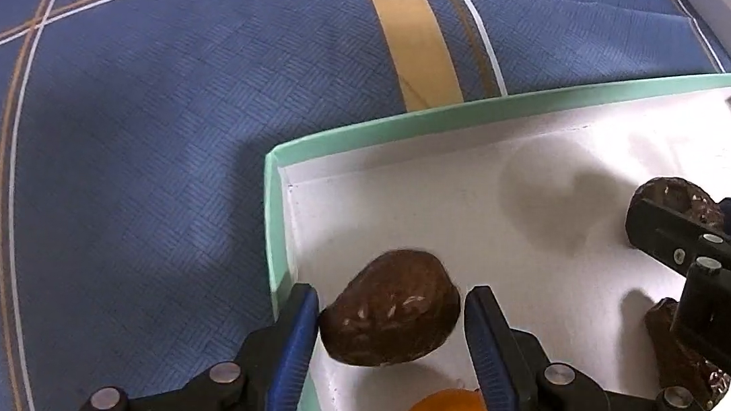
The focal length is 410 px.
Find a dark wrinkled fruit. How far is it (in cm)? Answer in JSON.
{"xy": [397, 311], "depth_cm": 10.8}
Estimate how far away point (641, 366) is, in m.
0.14
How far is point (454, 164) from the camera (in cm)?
15.9
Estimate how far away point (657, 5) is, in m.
0.22
